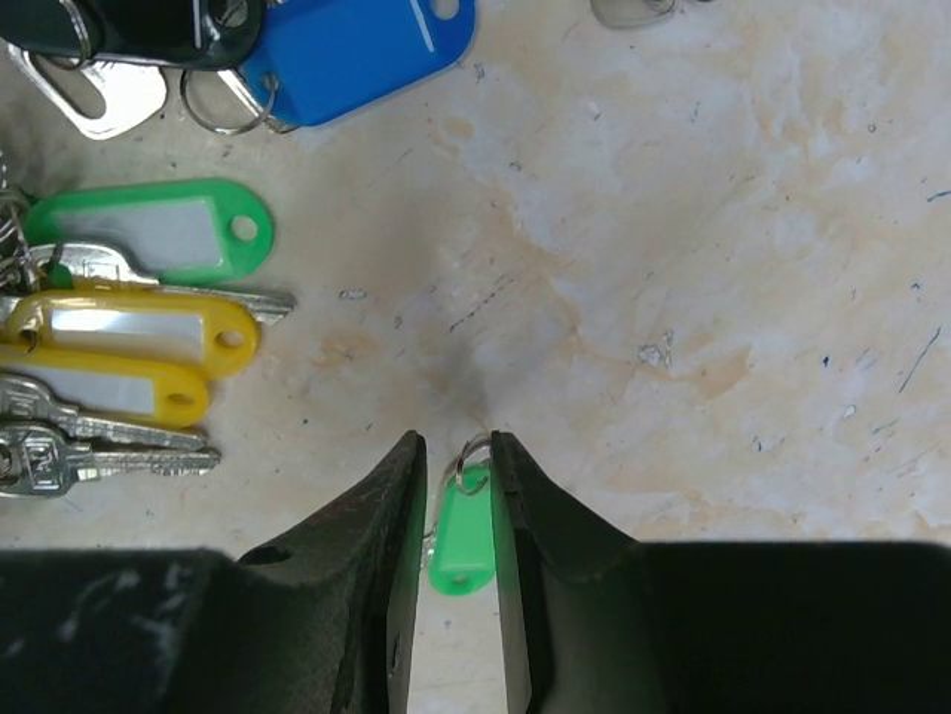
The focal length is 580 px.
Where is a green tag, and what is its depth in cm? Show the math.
Location: (186, 231)
Opposite edges: (148, 185), (148, 272)
Size in pixels = 272 - 185 = 87 px
Physical size ≈ 1.9 cm
Distance = focal length * physical size / size in pixels = 580 * 1.9 / 87 = 12.7 cm
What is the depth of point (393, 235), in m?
0.14
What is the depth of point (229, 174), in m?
0.12
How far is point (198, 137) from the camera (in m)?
0.12
